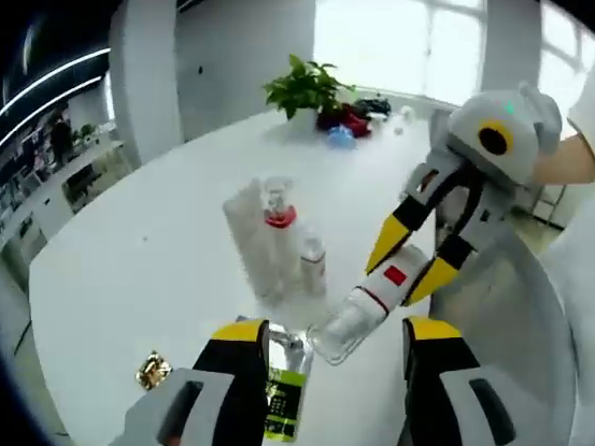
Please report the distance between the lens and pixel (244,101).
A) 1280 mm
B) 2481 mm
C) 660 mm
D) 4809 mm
B
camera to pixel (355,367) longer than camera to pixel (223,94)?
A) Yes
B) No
B
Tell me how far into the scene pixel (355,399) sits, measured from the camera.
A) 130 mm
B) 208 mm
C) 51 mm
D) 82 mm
B
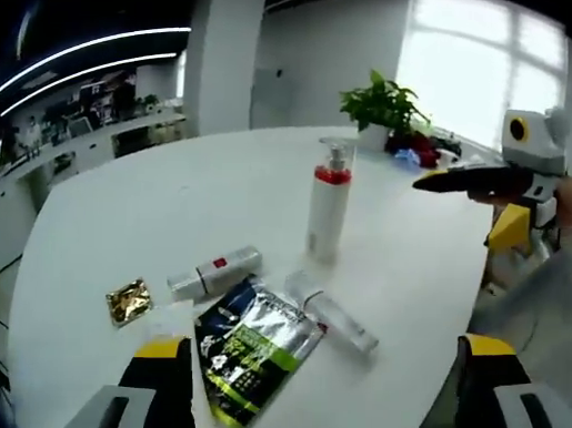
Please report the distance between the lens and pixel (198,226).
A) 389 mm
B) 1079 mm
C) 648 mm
A
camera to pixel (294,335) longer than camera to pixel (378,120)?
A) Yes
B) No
B
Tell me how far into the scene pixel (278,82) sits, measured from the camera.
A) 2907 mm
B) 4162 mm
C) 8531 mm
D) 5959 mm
A
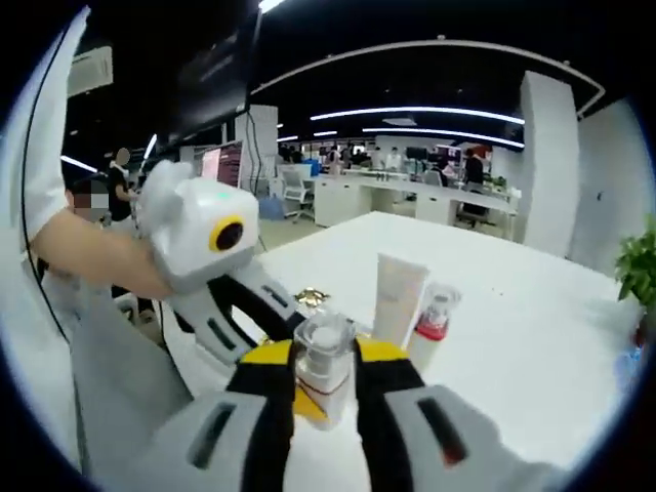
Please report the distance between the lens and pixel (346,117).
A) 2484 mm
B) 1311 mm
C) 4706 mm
C
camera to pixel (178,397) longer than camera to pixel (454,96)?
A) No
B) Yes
A
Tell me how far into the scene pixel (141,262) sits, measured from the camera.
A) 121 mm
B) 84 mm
A
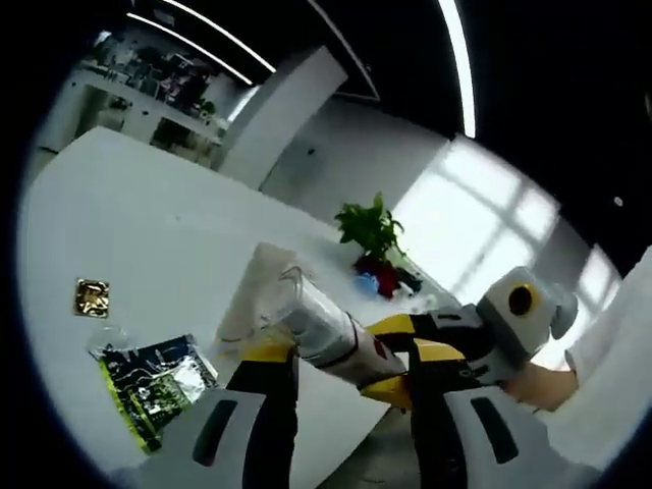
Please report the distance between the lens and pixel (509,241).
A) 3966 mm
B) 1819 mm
B
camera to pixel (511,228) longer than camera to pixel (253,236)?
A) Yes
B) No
A
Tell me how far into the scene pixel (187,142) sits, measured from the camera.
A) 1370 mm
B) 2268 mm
B
